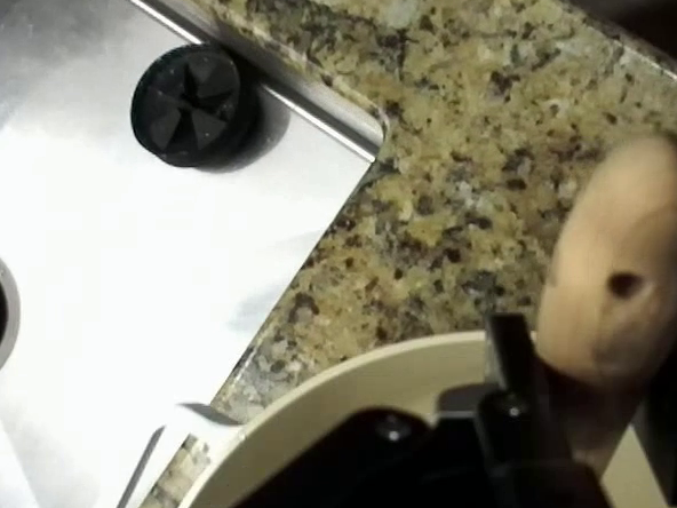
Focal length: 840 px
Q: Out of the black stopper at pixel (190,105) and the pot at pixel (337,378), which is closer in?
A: The pot, it seems.
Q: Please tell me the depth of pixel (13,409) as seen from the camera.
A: Its depth is about 0.614 m.
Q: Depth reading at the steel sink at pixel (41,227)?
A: The depth is 0.631 m.
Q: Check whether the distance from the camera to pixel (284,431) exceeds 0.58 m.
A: No.
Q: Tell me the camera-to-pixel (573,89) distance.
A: Around 0.364 m.
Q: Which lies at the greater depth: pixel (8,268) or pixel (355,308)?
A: Pixel (8,268), I'd say.
